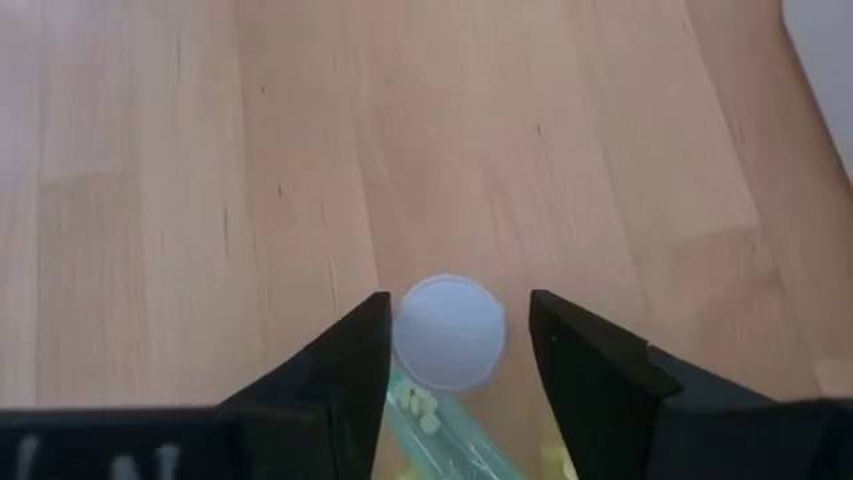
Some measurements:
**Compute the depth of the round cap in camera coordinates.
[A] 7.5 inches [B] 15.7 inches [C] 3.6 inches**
C

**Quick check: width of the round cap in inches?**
0.9 inches.

